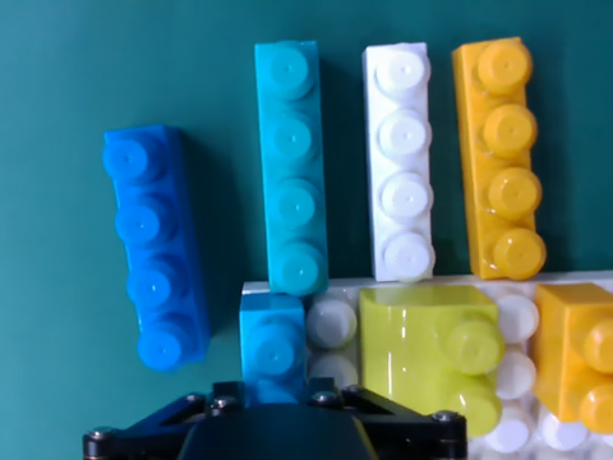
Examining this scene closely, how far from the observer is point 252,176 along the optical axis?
33.3cm

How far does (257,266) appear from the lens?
0.34m

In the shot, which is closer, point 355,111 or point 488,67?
point 488,67

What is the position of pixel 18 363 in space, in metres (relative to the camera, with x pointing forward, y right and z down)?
(0.344, -0.175, 0.081)

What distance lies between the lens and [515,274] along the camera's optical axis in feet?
1.01

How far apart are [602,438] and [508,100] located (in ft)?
0.64

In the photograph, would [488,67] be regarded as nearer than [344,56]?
Yes

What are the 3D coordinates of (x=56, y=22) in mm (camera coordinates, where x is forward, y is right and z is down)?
(318, -139, -115)

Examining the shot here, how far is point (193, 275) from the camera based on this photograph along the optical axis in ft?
1.00

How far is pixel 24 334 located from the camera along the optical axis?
341 millimetres

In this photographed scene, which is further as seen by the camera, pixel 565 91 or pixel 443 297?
pixel 565 91

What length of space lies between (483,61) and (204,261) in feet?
0.61

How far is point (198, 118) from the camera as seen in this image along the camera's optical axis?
1.074 ft

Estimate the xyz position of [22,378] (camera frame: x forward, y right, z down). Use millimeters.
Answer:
(345, -173, 91)

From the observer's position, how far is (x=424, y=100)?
0.970 feet

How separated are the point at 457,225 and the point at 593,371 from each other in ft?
0.34

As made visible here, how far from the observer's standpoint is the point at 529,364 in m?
0.31

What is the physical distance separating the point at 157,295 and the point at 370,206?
4.92 inches

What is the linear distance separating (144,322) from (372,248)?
0.13 m

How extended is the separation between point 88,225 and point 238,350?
0.12 metres

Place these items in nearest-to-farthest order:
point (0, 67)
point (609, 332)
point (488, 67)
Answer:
1. point (609, 332)
2. point (488, 67)
3. point (0, 67)

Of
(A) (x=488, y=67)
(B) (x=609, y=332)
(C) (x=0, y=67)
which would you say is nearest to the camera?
(B) (x=609, y=332)

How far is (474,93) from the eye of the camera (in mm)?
308
